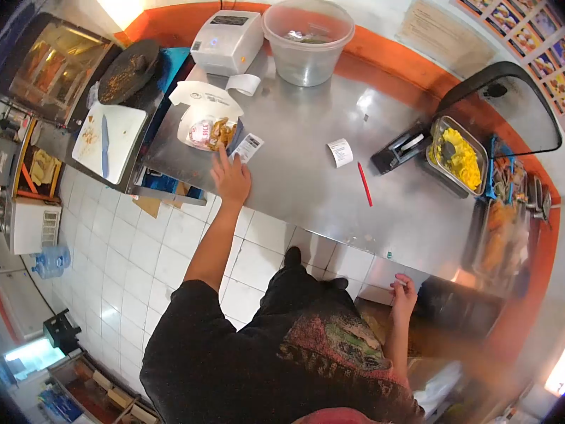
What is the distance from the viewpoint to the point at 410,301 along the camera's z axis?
445 mm

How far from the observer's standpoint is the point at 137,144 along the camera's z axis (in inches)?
25.57

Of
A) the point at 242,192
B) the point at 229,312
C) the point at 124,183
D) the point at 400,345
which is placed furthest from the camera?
the point at 229,312

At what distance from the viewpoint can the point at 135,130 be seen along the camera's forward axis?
649 millimetres

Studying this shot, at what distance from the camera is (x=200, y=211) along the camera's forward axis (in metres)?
1.46

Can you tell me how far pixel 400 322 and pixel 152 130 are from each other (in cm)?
98.7

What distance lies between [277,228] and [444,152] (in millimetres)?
1146

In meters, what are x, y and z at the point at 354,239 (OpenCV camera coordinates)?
(0.217, 0.083, 0.633)

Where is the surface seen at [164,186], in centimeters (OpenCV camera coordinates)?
(-60.5, -12.5, 99.2)

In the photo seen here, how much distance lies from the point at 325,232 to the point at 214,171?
0.38m

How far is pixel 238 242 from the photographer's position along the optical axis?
1463mm

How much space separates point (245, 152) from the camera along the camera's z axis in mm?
640

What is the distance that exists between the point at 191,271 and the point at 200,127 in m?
0.42

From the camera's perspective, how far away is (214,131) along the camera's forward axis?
605mm

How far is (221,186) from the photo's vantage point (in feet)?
1.87

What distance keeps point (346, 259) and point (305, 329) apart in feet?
4.17

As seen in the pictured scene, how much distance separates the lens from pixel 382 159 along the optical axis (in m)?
0.59

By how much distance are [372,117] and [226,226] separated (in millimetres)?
1010

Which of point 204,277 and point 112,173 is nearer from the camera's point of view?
point 204,277

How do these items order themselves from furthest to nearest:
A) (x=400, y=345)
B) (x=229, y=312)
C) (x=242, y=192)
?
(x=229, y=312) > (x=242, y=192) > (x=400, y=345)

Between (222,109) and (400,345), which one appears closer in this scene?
(400,345)

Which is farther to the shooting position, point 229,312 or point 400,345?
point 229,312

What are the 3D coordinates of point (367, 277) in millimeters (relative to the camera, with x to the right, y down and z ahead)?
(613, 474, 1440)
